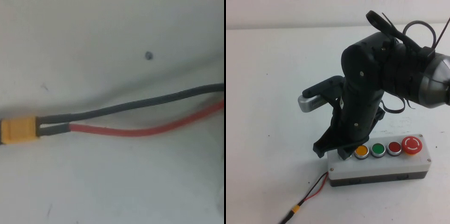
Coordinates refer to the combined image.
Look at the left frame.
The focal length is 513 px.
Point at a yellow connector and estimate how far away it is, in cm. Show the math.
Pixel: (19, 130)
Endpoints: (1, 132), (36, 129)
Span in the image = √((36 - 1)² + (132 - 129)²) = 35 px
Physical span ≈ 1.6 cm
Depth = focal length · physical span / span in the image = 513 · 1.6 / 35 = 23.5 cm
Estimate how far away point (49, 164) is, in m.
0.233
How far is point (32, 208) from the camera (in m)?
0.239
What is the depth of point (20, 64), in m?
0.222
